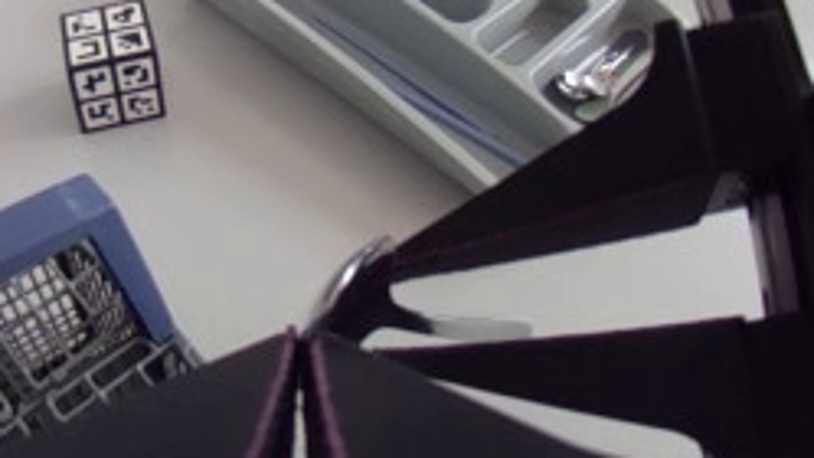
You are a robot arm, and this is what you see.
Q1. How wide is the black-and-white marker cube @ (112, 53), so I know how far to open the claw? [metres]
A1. Somewhere near 0.06 metres.

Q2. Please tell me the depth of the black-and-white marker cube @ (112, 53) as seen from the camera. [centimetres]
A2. The camera is 46 centimetres from the black-and-white marker cube @ (112, 53).

